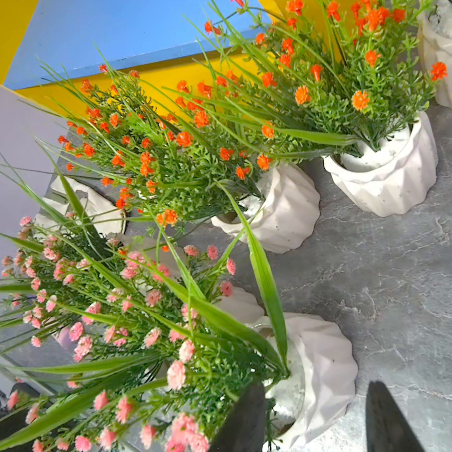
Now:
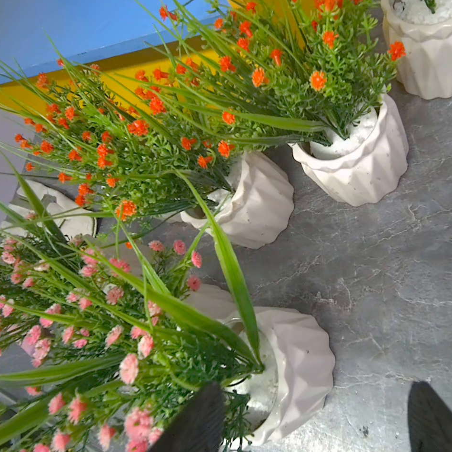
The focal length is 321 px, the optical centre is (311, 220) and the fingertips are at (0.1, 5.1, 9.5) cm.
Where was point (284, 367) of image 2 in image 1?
[311, 375]
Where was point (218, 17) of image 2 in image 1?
[260, 32]
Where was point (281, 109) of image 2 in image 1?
[317, 122]
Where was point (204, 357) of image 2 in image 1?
[239, 364]
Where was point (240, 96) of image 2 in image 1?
[277, 108]
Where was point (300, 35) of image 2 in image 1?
[337, 50]
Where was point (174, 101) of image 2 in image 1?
[212, 111]
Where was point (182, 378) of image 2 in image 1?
[221, 385]
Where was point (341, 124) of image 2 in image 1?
[374, 137]
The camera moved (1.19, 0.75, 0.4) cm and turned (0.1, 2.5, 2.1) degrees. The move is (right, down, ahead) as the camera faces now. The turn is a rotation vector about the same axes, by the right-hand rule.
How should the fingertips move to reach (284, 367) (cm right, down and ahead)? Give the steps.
In image 1: (311, 375)
Lens distortion: small
With the camera's turn undone = (311, 375) rotated by (-0.1, -2.5, -2.1) degrees = (303, 376)
Disparity in x = 303 − 284 = 19 px
Pixels from centre = 303 − 311 = -8 px
Depth = (focal length × move right − pixels from centre × move ahead) / disparity = (321 × 1.19 − (-8) × 0.4) / 19 = (381.99 − (-3.2)) / 19 = 385.19 / 19 = 20.3 cm
Right of the camera ≈ -1.7 cm
Down from the camera ≈ 8.7 cm
Offset = (right, down, depth) − fingertips = (-1.7, 8.7, 20.3) − (0.1, 5.1, 9.5) = (-1.8, 3.6, 10.8) cm
Between the fingers? no
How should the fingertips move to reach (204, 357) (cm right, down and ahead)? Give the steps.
In image 1: (239, 364)
Lens distortion: small
With the camera's turn undone = (239, 364) rotated by (-0.1, -2.5, -2.1) degrees = (229, 369)
Disparity in x = 229 − 204 = 25 px
Pixels from centre = 229 − 311 = -82 px
Depth = (focal length × move right − pixels from centre × move ahead) / disparity = (321 × 1.19 − (-82) × 0.4) / 25 = (381.99 − (-32.8)) / 25 = 414.79 / 25 = 16.6 cm
Right of the camera ≈ -5.5 cm
Down from the camera ≈ 6.6 cm
Offset = (right, down, depth) − fingertips = (-5.5, 6.6, 16.6) − (0.1, 5.1, 9.5) = (-5.6, 1.5, 7.1) cm
Between the fingers? no
